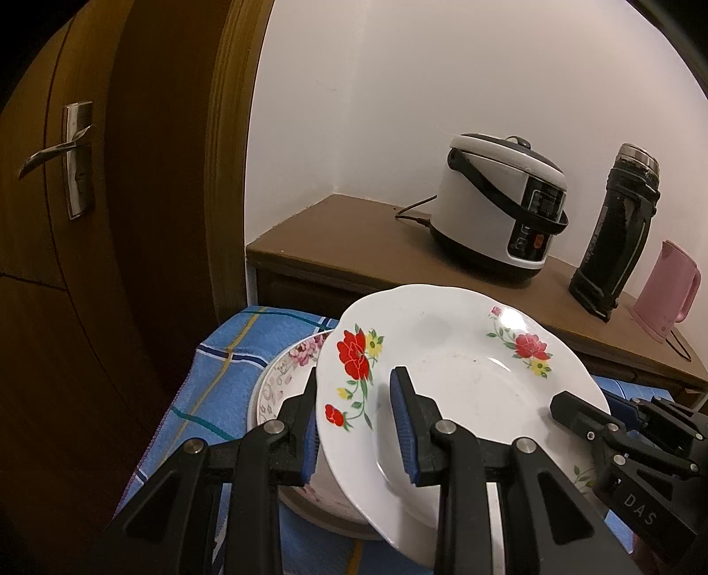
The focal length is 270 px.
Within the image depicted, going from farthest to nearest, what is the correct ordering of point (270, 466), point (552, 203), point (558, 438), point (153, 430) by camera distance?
point (153, 430)
point (552, 203)
point (558, 438)
point (270, 466)

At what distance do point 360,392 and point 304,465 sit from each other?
4.9 centimetres

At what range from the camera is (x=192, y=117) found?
17.2 cm

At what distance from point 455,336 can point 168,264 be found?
1.037 ft

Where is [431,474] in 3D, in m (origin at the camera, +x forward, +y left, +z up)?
(0.065, -0.022, -0.049)

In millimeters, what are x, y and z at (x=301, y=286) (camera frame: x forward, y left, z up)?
(350, 72, 23)

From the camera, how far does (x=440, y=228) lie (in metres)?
0.390

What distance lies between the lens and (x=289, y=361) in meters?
0.211

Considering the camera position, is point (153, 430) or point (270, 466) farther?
point (153, 430)

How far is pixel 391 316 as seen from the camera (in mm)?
153

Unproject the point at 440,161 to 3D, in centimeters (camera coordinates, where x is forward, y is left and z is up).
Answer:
(56.7, -20.1, 34.3)

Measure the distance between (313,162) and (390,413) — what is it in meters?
0.480

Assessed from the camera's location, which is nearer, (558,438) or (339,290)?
(558,438)

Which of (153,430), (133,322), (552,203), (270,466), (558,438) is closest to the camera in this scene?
(270,466)

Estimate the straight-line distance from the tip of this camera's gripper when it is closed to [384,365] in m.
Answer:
0.017

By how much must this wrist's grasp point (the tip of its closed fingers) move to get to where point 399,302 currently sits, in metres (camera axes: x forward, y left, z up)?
(0.029, -0.026, 0.036)

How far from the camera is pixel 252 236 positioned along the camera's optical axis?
1.108ft

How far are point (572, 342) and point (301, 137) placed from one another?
521 mm

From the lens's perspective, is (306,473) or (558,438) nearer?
(306,473)

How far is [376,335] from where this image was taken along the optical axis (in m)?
0.142

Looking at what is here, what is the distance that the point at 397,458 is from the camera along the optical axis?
102mm

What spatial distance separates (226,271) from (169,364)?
250 millimetres

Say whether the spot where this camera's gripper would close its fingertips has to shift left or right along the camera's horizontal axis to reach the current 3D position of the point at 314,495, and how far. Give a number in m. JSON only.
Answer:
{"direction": "left", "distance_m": 0.024}

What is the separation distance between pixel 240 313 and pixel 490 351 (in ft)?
0.898

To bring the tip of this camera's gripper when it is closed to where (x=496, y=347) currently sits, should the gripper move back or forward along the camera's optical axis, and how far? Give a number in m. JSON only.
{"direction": "forward", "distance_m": 0.038}

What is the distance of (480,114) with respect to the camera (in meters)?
0.478

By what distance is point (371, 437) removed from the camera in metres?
0.103
